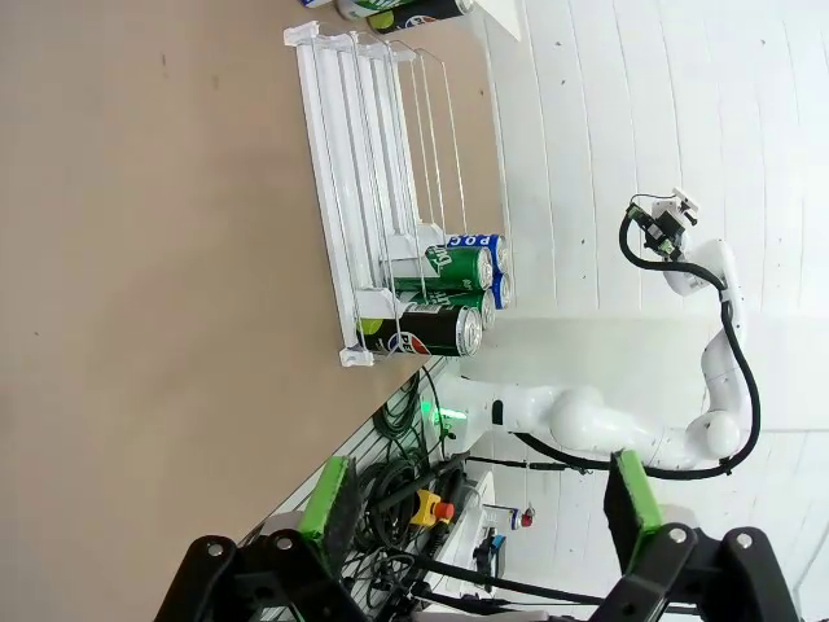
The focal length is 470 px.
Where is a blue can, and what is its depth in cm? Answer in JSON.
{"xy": [501, 284], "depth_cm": 61.4}
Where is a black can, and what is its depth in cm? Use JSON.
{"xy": [433, 329], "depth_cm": 48.8}
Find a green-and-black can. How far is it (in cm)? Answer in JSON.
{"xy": [447, 268], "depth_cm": 54.4}
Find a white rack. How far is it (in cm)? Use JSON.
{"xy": [352, 71], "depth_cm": 51.6}
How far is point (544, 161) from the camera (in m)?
1.867
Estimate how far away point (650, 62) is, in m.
1.520
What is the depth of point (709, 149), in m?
1.509
